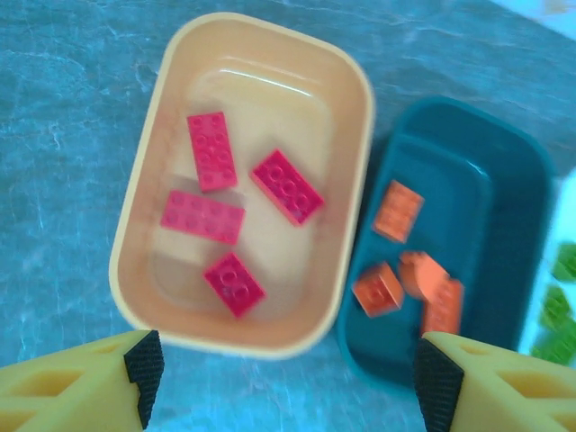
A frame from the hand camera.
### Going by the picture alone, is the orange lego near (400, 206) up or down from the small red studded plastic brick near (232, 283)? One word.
up

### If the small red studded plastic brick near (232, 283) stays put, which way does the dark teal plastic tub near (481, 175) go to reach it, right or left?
left

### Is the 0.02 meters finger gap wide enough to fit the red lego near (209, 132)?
no

